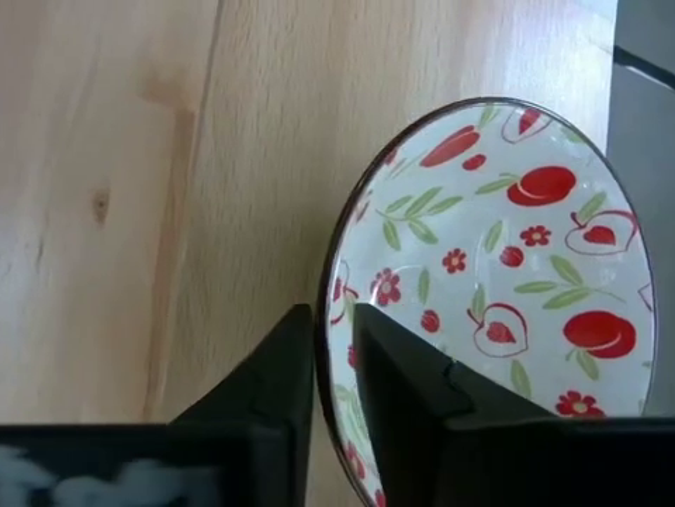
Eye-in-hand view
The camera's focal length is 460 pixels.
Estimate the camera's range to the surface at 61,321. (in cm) About 24.6 centimeters.
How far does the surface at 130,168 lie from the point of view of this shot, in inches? About 10.5 inches.
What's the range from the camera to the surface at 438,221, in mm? About 138 millimeters.
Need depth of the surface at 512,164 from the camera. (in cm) About 13.7 centimeters.
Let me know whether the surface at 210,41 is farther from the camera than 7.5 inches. Yes.
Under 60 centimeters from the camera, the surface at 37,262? Yes.
